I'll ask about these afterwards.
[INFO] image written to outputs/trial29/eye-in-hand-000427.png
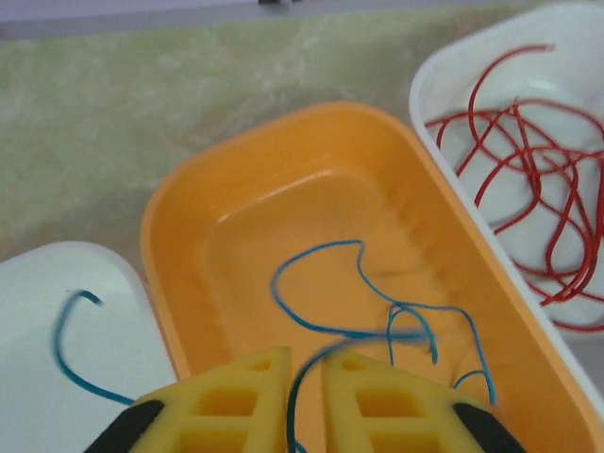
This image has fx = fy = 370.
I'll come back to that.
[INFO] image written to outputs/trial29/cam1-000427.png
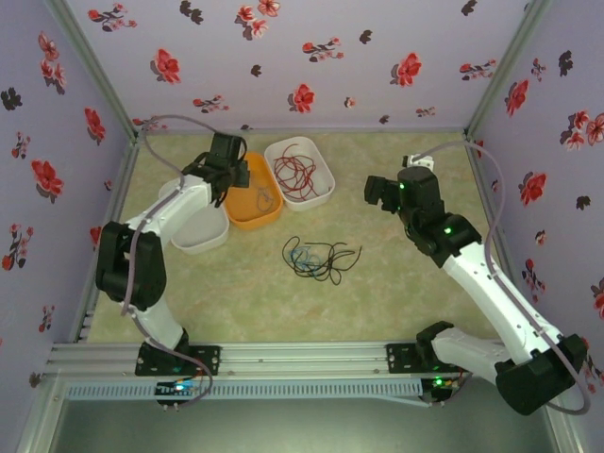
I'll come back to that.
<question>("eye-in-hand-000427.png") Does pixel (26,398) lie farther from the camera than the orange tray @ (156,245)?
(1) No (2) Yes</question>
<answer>2</answer>
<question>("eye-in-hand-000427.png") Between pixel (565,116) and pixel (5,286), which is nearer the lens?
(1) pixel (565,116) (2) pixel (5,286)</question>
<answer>2</answer>
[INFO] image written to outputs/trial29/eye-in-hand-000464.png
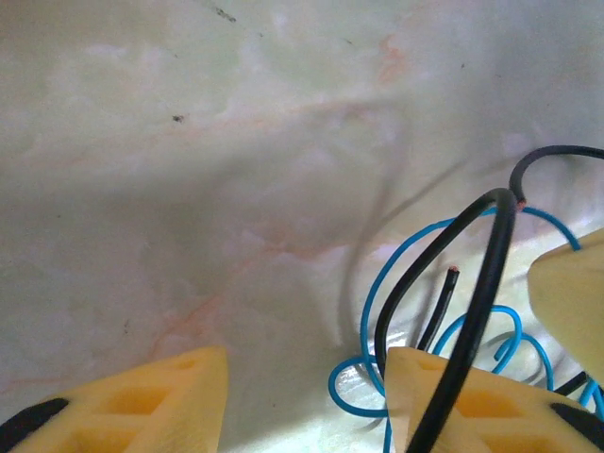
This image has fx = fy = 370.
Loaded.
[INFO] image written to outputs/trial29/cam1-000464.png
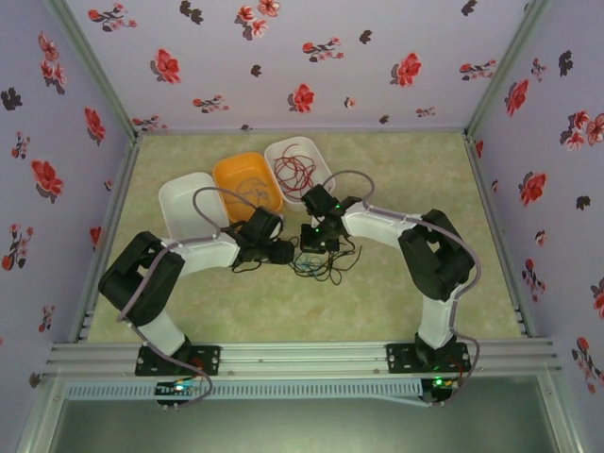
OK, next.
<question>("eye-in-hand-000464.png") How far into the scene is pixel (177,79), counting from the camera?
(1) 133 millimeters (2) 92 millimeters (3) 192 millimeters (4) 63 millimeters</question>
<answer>2</answer>
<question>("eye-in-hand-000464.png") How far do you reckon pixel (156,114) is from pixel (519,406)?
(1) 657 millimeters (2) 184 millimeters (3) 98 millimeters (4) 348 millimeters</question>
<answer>3</answer>
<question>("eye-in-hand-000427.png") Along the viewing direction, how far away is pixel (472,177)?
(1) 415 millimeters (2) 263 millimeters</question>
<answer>2</answer>
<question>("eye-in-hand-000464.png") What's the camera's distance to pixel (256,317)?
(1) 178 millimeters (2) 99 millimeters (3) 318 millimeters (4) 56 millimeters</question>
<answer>2</answer>
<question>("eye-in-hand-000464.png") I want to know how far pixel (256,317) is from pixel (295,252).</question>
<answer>20 millimeters.</answer>
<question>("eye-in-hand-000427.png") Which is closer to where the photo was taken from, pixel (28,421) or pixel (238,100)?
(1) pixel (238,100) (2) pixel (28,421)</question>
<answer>2</answer>
